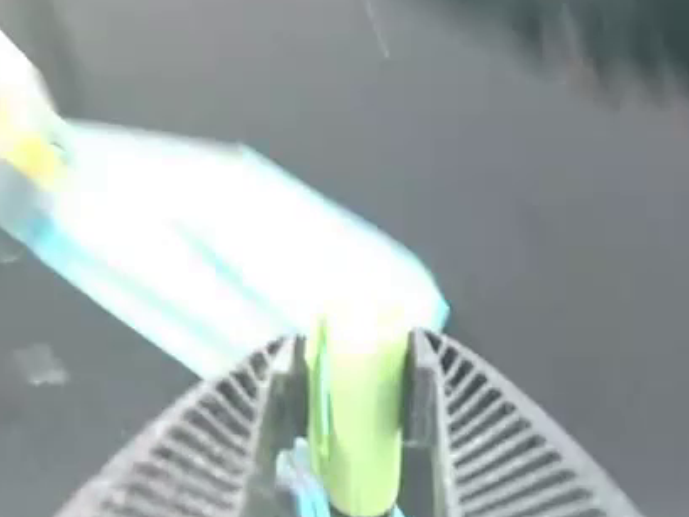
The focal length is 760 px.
Has the spot at (322,78) got more than 90cm of space between it and the camera? Write 1 for yes and 0 for no.
Answer:
0
Which one's nearer, the spot at (16,292) or the spot at (315,91)? Answer in a sentence.
Answer:
Between the spot at (16,292) and the spot at (315,91), the one closer to the camera is the spot at (16,292).
Which is the far one, the spot at (344,335) or the spot at (258,36)? Answer in a sentence.
Answer:
Of the pair the spot at (344,335) and the spot at (258,36), the one farther out is the spot at (258,36).
Guess how far the black table at (590,287) is from the lens. A rough figure will do. Tell me briefly.
Answer:
The black table at (590,287) is at a depth of 39cm.
